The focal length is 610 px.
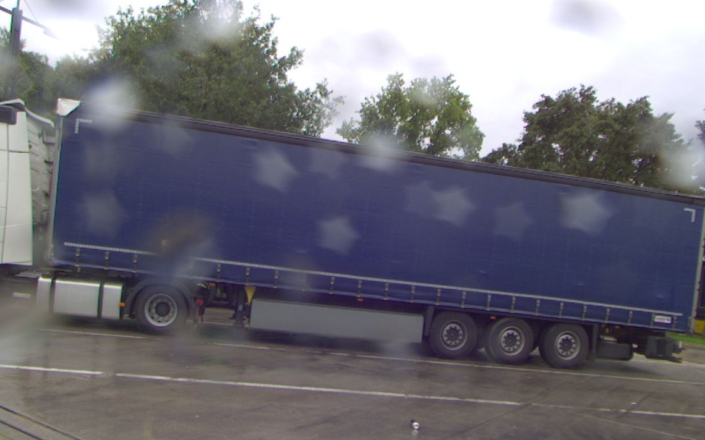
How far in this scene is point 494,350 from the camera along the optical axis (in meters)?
12.7

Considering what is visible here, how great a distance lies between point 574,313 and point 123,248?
30.4ft

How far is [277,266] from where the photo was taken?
11.8 metres

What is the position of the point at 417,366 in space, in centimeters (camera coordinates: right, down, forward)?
(130, 281, 1195)

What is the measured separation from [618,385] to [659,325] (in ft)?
9.50

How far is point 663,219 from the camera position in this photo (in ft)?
44.6

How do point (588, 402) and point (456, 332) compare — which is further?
point (456, 332)

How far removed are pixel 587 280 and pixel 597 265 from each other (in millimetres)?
423

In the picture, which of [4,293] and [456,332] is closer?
[4,293]

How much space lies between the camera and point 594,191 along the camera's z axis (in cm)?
1332

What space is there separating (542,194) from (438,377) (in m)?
4.97

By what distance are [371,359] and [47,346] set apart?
5.40m

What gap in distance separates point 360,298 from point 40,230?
6.86m

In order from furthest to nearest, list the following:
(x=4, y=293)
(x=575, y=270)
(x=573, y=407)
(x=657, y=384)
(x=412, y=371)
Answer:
1. (x=575, y=270)
2. (x=657, y=384)
3. (x=4, y=293)
4. (x=412, y=371)
5. (x=573, y=407)

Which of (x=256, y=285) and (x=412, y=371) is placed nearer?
(x=412, y=371)

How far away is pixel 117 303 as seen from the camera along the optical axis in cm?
1126

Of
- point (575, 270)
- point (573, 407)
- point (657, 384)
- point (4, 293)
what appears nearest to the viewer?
point (573, 407)

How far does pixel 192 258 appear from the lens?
1147 cm

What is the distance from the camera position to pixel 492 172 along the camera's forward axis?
1272cm

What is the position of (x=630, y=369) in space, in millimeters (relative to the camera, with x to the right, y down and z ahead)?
(6418, 3340, 13913)

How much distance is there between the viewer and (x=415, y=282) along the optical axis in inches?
486

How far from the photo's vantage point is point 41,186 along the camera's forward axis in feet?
42.1

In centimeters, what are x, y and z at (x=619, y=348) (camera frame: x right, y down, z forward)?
(592, 275, 1344)
